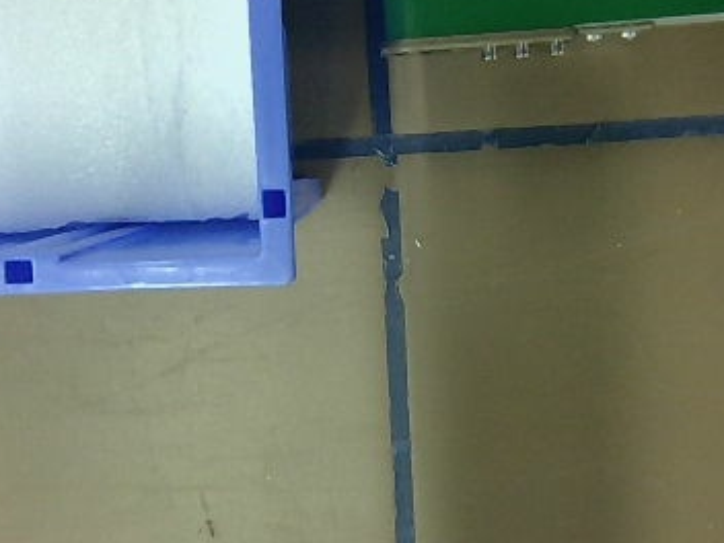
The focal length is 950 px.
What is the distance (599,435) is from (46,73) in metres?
0.327

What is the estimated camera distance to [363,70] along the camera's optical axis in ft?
1.557

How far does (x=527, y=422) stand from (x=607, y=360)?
0.052 metres

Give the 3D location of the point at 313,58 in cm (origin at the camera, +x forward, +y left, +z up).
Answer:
(47.4, 2.4, 10.6)

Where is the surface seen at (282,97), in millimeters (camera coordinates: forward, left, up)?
(340, 28, 62)

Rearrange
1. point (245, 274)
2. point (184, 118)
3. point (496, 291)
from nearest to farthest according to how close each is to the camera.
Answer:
point (245, 274) → point (184, 118) → point (496, 291)

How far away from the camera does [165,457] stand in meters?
0.502

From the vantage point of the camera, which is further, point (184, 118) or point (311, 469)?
point (311, 469)

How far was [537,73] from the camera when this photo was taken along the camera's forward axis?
0.472 meters

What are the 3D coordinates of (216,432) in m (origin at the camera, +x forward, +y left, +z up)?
(0.500, 0.076, -0.085)

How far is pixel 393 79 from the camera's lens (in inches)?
18.68

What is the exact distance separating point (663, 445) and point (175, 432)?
0.254 m

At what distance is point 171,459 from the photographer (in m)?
0.502

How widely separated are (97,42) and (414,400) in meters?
0.235

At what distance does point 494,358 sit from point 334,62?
0.171 meters

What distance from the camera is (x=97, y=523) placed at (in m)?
0.508

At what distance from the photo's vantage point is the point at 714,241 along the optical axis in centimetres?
48.0

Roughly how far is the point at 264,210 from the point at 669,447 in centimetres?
26.9

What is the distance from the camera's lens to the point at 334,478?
501mm

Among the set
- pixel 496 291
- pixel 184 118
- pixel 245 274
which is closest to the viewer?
pixel 245 274

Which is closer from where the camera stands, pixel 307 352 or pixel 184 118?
pixel 184 118

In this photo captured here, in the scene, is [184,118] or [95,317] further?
[95,317]

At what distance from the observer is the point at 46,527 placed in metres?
0.509
